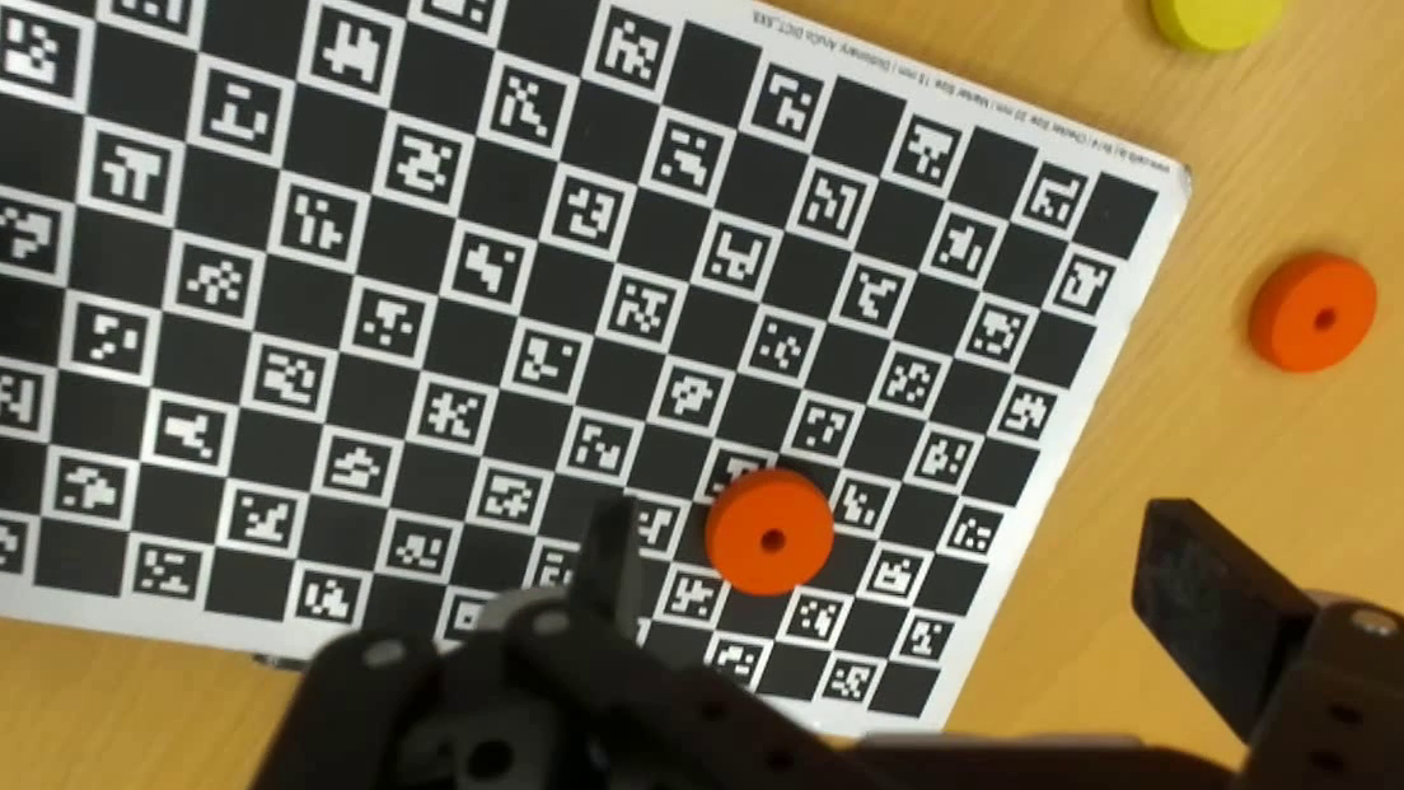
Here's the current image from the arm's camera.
3D dist the orange disc near (771,512) to the checkered board near (449,234) (inches): 4.4
the orange disc near (771,512) - width (inches): 1.4
the checkered board camera depth (inches): 8.9
